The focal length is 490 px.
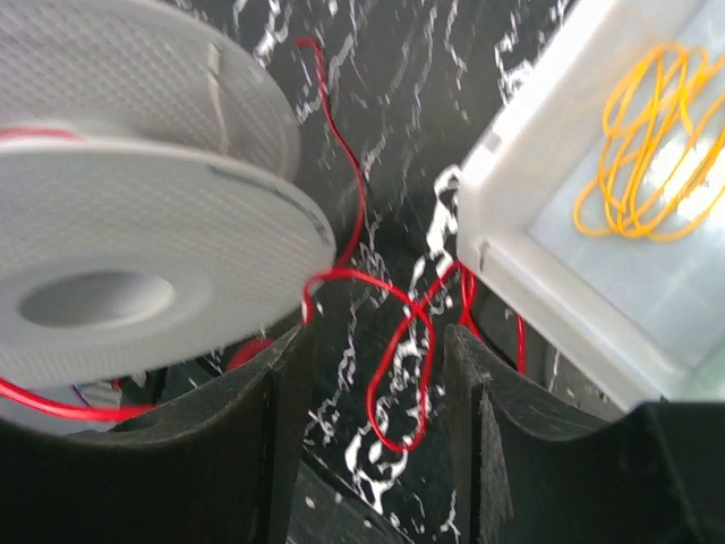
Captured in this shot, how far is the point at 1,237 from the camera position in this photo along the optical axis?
0.15m

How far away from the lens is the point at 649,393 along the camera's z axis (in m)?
0.17

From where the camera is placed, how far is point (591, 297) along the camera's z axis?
214 mm

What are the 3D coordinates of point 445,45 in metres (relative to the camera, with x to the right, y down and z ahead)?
(0.047, -0.127, 0.272)

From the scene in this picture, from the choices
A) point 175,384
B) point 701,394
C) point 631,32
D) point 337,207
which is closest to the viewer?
point 701,394

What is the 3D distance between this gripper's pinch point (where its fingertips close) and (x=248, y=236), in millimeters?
72

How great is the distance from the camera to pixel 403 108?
0.29m

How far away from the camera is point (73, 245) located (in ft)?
0.54

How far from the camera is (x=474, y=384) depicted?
3.64 inches

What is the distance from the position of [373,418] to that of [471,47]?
0.23 metres

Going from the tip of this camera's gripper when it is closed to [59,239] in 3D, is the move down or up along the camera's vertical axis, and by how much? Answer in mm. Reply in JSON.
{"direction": "up", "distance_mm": 29}

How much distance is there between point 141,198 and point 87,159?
0.071 ft

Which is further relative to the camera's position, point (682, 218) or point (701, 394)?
point (682, 218)

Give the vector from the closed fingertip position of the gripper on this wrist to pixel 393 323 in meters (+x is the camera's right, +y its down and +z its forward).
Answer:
(0.015, 0.012, 0.149)

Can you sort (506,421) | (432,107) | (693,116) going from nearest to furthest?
1. (506,421)
2. (693,116)
3. (432,107)

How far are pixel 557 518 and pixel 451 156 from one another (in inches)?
9.39

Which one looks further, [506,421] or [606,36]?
[606,36]

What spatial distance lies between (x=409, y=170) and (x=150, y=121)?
14.0 centimetres

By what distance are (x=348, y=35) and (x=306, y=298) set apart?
0.17 meters

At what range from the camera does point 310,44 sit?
0.34 metres

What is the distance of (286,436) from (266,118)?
162 millimetres

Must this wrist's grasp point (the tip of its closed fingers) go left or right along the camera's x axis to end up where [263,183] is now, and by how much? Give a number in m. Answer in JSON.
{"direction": "left", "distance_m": 0.037}

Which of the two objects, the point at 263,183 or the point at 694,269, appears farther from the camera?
the point at 694,269

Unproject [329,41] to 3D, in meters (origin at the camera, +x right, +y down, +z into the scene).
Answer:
(-0.021, -0.151, 0.325)

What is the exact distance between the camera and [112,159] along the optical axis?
0.451ft

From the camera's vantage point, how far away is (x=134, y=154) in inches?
5.44

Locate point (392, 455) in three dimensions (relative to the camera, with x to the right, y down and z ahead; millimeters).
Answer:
(19, 113, 302)
